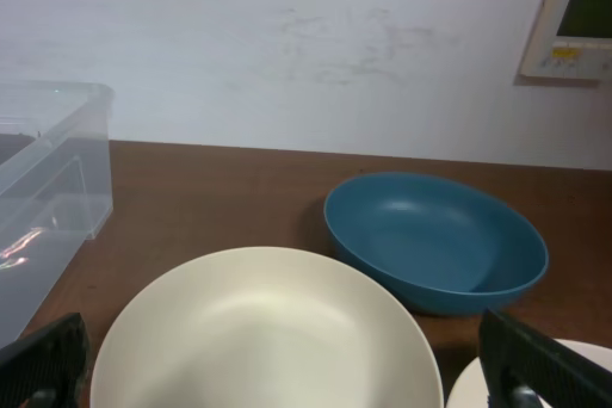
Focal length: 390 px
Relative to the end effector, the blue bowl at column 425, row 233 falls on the right.
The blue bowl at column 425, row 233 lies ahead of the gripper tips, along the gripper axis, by thirty-one centimetres.
